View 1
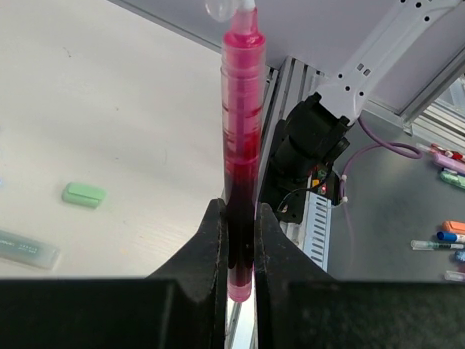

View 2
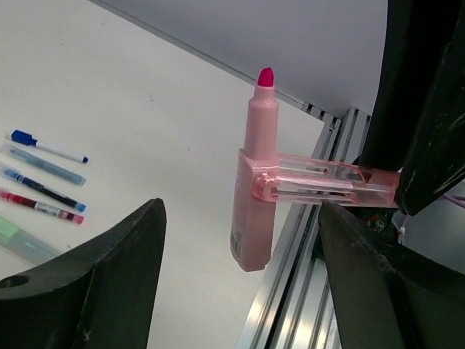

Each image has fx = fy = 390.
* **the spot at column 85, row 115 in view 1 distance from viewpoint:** 549 millimetres.
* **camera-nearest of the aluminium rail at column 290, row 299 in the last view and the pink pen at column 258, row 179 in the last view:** The pink pen.
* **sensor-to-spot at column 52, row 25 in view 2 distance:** 724 millimetres.
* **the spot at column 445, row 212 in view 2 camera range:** 713 millimetres.
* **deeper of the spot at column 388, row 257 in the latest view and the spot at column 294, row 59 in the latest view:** The spot at column 294, row 59 in the latest view.
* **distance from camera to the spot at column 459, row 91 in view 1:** 1034 millimetres.
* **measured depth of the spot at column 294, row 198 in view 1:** 583 millimetres.
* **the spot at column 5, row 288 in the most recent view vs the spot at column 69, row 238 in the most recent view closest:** The spot at column 5, row 288 in the most recent view.
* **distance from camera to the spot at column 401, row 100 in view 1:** 827 millimetres.
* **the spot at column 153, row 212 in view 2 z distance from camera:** 138 millimetres.
